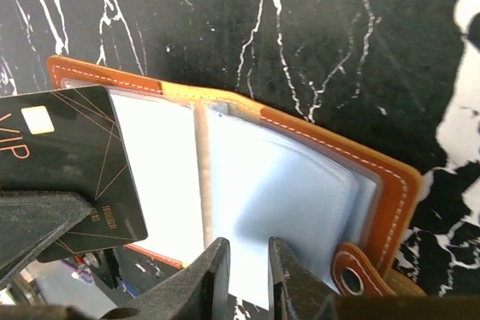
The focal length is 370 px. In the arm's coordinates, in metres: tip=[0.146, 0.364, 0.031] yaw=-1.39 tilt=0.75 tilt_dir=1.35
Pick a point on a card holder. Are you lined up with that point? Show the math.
Card holder: at (382, 176)
Going straight down, the gripper lands at: (255, 238)
Gap right in the picture: about 0.046 m
Gap up in the picture: about 0.044 m
Picture right, in the arm's axes = (cos(yaw), sin(yaw)) = (cos(-1.39), sin(-1.39)) = (0.180, -0.984)
Picture up, in the arm's axes = (-sin(yaw), cos(yaw)) = (0.984, 0.180)
Move = gap right * picture right + gap up * picture up = 0.046 * (0.180, -0.984) + 0.044 * (0.984, 0.180) = (0.052, -0.037) m
Goal = tip + move = (0.146, 0.364) + (0.052, -0.037) = (0.198, 0.327) m
Distance to move = sqrt(0.052^2 + (-0.037)^2) = 0.064 m
Lined up (within 0.02 m)? 0.064 >= 0.02, so no
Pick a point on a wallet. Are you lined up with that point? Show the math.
Wallet: at (248, 176)
Going straight down, the gripper lands at: (255, 238)
Gap right in the picture: about -0.003 m
Gap up in the picture: about 0.028 m
Picture right, in the arm's axes = (cos(yaw), sin(yaw)) = (cos(-1.39), sin(-1.39)) = (0.180, -0.984)
Picture up, in the arm's axes = (-sin(yaw), cos(yaw)) = (0.984, 0.180)
Move = gap right * picture right + gap up * picture up = -0.003 * (0.180, -0.984) + 0.028 * (0.984, 0.180) = (0.027, 0.008) m
Goal = tip + move = (0.146, 0.364) + (0.027, 0.008) = (0.173, 0.372) m
Distance to move = sqrt(0.027^2 + 0.008^2) = 0.028 m
Lined up (within 0.02 m)? 0.028 >= 0.02, so no
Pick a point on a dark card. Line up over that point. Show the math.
Dark card: at (44, 135)
Going straight down, the gripper lands at: (255, 238)
Gap right in the picture: about -0.076 m
Gap up in the picture: about 0.037 m
Picture right, in the arm's axes = (cos(yaw), sin(yaw)) = (cos(-1.39), sin(-1.39)) = (0.180, -0.984)
Picture up, in the arm's axes = (-sin(yaw), cos(yaw)) = (0.984, 0.180)
Move = gap right * picture right + gap up * picture up = -0.076 * (0.180, -0.984) + 0.037 * (0.984, 0.180) = (0.023, 0.081) m
Goal = tip + move = (0.146, 0.364) + (0.023, 0.081) = (0.169, 0.445) m
Distance to move = sqrt(0.023^2 + 0.081^2) = 0.084 m
Lined up to begin with (within 0.02 m)? 0.084 >= 0.02, so no
